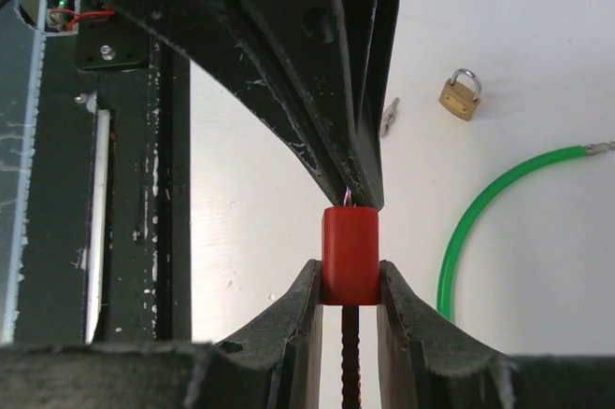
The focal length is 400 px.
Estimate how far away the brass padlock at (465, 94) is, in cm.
37.0
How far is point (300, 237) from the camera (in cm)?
36.7
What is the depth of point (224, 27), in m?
0.09
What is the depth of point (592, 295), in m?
0.36
